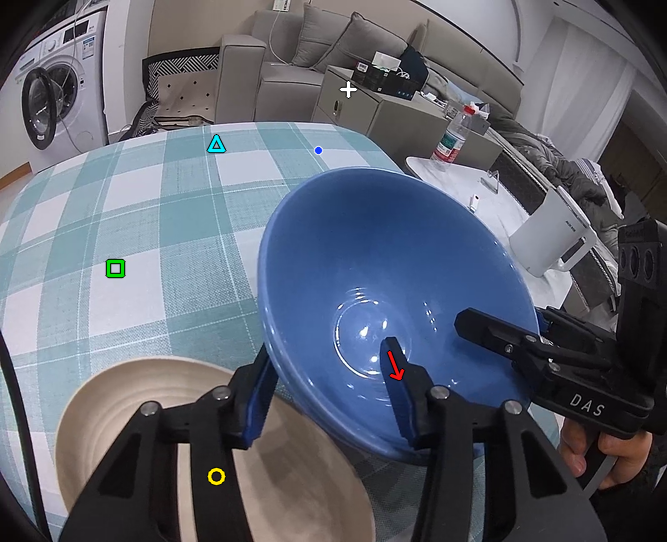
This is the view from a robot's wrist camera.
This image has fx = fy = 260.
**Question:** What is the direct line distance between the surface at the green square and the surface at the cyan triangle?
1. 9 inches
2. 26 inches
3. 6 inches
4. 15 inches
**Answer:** 1

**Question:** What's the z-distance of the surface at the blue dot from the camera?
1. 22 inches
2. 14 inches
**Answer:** 2

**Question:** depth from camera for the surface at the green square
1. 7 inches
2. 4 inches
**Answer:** 1

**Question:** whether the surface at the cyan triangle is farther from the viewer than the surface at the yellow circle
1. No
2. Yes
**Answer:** 2

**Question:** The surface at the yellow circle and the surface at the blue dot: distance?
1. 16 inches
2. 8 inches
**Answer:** 1

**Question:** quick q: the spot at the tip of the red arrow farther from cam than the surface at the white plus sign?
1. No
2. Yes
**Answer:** 1

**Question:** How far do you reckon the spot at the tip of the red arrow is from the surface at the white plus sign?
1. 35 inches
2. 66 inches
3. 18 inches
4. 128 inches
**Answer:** 1

